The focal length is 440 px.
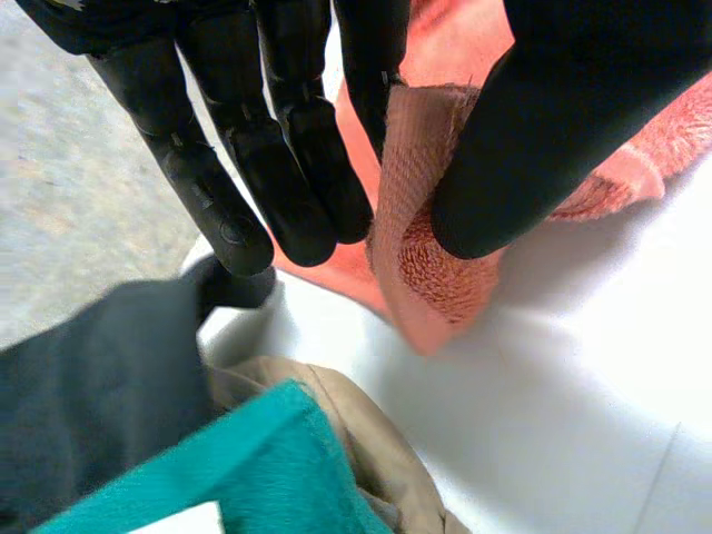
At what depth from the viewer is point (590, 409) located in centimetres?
17.7

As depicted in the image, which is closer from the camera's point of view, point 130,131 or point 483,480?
point 483,480

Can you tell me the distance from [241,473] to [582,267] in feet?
0.573

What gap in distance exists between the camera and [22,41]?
0.453 meters

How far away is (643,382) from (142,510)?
7.22 inches

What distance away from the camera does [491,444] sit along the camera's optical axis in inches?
7.46

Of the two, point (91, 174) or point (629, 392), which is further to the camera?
point (91, 174)

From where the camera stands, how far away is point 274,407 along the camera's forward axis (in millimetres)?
146

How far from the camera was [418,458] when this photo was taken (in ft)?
0.627

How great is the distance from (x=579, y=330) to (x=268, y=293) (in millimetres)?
204

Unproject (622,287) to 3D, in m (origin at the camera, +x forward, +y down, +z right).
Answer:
(0.195, 0.008, 0.119)

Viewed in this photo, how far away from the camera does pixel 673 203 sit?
202 mm

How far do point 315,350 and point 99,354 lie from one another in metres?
0.122

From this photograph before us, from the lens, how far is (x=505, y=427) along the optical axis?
19.0cm

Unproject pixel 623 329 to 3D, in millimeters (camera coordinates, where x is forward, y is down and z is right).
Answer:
(186, 25, 115)

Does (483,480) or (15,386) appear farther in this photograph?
(15,386)

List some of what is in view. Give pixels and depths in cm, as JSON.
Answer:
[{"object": "tan cloth", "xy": [356, 435], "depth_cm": 19.8}]

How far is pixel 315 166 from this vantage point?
0.134m
